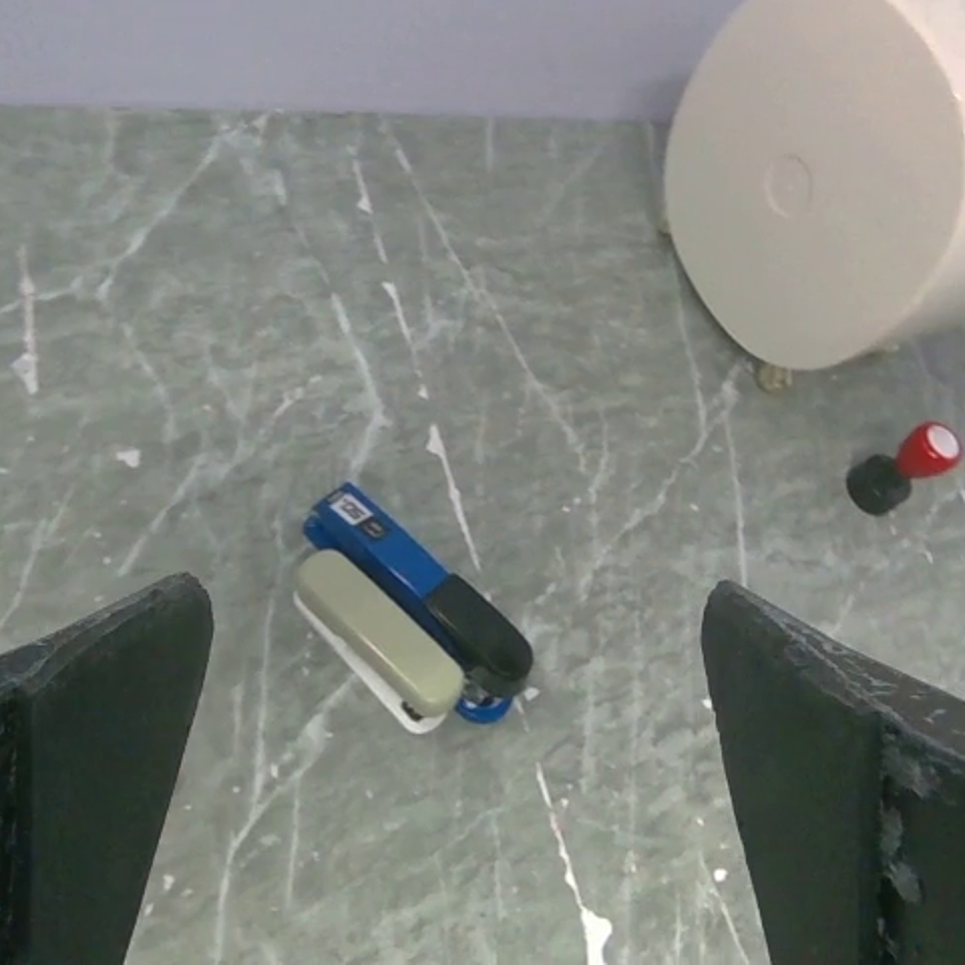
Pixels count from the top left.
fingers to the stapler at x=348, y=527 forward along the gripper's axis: 0.193m
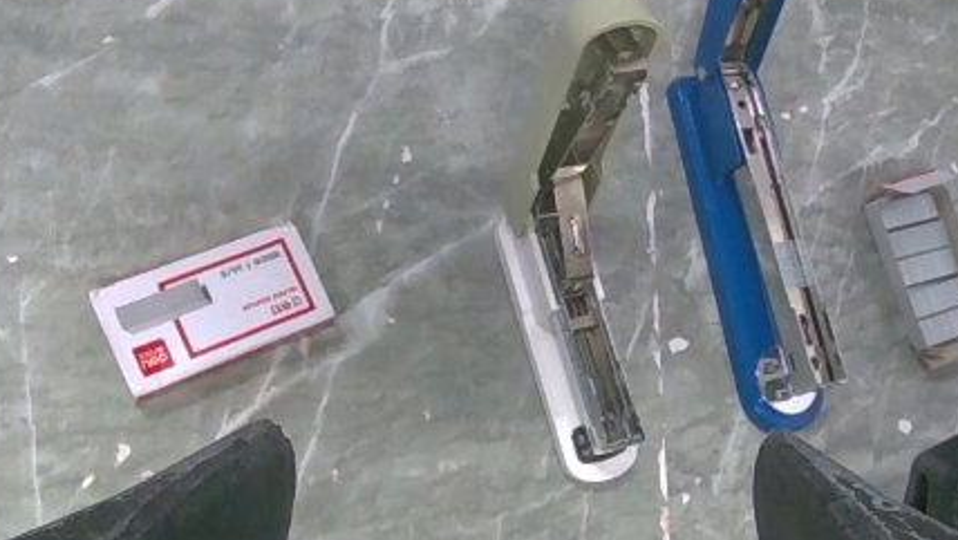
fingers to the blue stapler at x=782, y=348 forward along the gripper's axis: 0.157m
